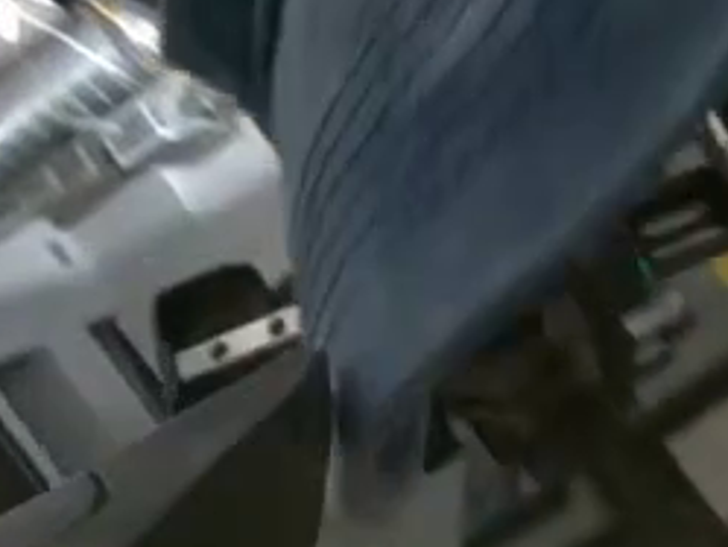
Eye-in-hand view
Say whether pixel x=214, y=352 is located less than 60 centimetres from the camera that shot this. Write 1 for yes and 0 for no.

1

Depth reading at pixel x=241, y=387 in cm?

It's about 9.5 centimetres away.

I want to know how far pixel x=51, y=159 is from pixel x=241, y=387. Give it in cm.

550.5 centimetres or so.

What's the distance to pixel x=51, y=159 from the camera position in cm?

Depth: 531.9 centimetres.

